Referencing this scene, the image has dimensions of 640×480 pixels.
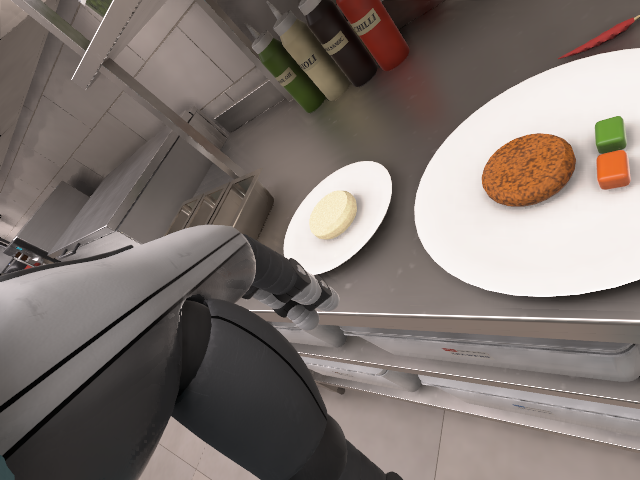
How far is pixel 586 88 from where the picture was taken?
1.186 feet

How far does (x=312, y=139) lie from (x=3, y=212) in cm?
375.0

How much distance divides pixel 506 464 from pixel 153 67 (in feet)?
5.063

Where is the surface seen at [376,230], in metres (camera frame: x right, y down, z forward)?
(0.070, -0.012, 0.449)

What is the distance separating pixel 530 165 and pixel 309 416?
33.4cm

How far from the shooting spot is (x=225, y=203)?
0.735 metres

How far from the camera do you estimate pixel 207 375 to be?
0.077 m

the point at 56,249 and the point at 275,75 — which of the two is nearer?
the point at 275,75

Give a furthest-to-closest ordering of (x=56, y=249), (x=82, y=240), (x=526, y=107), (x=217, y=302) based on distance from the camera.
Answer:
(x=56, y=249)
(x=82, y=240)
(x=526, y=107)
(x=217, y=302)

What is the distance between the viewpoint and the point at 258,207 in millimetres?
689

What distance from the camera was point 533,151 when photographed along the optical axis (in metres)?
0.341

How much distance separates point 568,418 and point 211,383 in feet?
2.960

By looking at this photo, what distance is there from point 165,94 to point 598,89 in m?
1.233

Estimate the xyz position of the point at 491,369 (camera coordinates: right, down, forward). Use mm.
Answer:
(286, 216, 608)

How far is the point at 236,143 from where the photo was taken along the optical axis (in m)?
1.140

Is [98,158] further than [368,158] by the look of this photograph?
Yes

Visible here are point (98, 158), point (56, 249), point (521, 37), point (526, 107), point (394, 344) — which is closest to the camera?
point (526, 107)

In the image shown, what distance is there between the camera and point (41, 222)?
1.807 m

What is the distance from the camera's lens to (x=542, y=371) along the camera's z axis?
21.55 inches

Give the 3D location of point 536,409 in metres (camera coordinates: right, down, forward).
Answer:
(0.440, 0.344, 0.740)

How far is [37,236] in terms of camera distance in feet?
5.871

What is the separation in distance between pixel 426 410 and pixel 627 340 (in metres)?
1.053

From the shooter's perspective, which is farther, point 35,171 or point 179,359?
point 35,171
